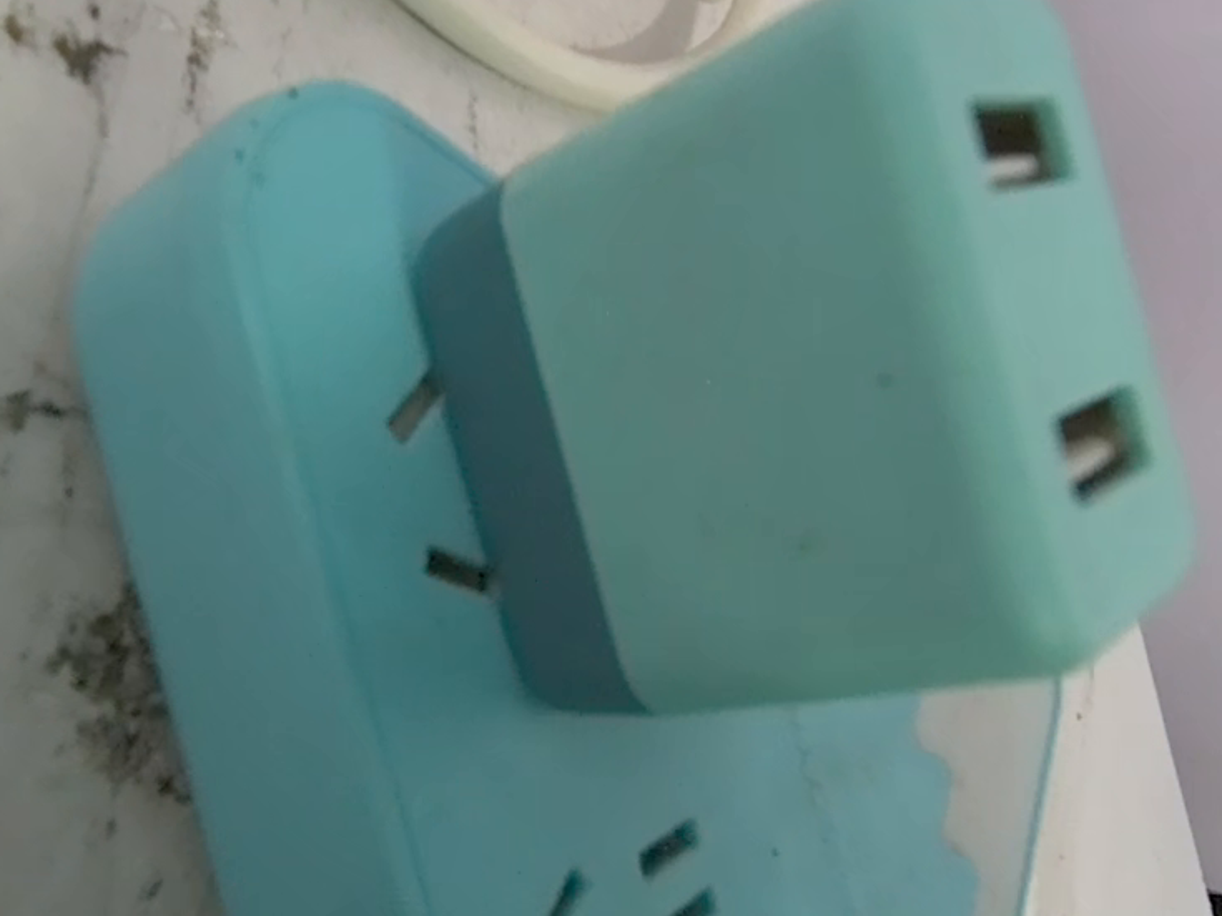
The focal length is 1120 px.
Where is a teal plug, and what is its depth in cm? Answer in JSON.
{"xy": [785, 326], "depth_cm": 7.1}
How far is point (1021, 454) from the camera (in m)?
0.07
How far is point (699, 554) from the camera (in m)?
0.08
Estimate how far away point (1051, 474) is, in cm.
6.6
